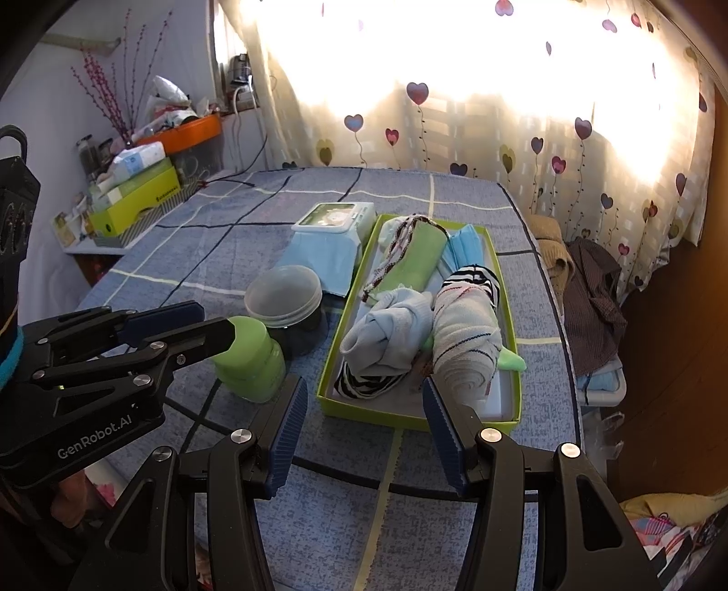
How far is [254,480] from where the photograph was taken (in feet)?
0.205

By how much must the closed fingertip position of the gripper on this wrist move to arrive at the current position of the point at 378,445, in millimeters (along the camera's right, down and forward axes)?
(11, 67, 64)

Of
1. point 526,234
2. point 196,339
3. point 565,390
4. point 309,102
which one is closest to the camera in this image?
point 196,339

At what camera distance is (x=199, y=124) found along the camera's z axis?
0.589 m

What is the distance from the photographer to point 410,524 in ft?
0.487

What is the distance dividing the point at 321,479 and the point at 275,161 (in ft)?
2.496

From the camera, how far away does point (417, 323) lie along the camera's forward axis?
20.4 cm

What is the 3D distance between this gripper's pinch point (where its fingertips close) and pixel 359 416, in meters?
0.082

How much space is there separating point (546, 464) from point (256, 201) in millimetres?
607

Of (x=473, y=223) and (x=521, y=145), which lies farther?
(x=521, y=145)

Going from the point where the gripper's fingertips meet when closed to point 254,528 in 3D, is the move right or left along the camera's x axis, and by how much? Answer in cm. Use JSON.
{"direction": "left", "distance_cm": 2.6}

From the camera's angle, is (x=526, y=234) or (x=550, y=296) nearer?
(x=550, y=296)

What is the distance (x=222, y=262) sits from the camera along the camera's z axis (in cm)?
37.6

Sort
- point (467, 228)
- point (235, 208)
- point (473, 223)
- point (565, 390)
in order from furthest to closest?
point (235, 208)
point (473, 223)
point (467, 228)
point (565, 390)

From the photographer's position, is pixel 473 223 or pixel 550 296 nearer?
pixel 550 296

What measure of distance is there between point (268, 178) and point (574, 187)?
0.848 meters

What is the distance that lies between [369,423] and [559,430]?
0.547ft

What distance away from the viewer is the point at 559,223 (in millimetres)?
669

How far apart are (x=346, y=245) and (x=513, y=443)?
0.792ft

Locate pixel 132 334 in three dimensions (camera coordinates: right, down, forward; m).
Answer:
(-0.129, 0.014, 0.117)

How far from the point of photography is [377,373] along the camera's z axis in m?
0.206

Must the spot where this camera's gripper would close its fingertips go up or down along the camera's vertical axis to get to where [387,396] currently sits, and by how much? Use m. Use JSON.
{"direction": "down", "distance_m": 0.035}

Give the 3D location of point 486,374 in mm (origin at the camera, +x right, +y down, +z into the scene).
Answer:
(79, 42, 165)

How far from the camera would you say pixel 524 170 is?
56.2 cm

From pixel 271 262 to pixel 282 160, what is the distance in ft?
1.497

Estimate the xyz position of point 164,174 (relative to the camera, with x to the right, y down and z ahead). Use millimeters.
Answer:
(-573, -389, 590)

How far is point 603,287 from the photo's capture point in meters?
0.575
